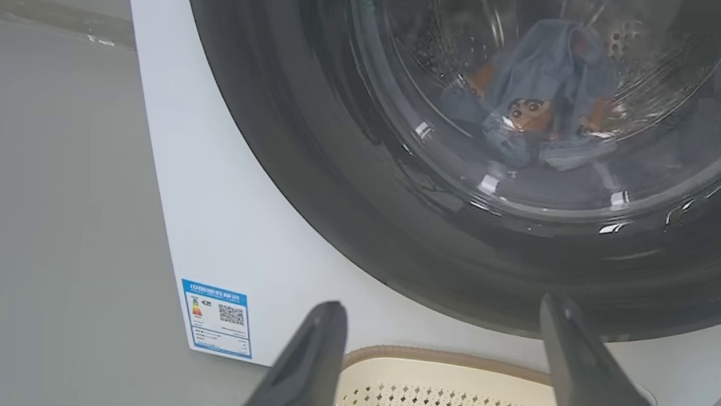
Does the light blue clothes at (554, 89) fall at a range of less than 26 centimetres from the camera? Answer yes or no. No
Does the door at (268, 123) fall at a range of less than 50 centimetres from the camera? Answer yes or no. Yes
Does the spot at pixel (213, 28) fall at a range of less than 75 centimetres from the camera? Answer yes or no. Yes
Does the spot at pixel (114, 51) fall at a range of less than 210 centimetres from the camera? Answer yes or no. Yes
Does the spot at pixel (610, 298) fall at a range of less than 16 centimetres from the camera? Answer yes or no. No
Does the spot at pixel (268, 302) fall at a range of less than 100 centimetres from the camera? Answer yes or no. Yes
